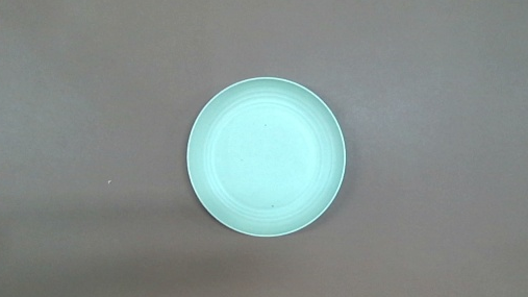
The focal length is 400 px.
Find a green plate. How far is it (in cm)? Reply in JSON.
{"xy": [267, 156], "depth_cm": 58.8}
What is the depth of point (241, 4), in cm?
56.7
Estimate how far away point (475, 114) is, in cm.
59.3
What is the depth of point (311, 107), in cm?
57.4
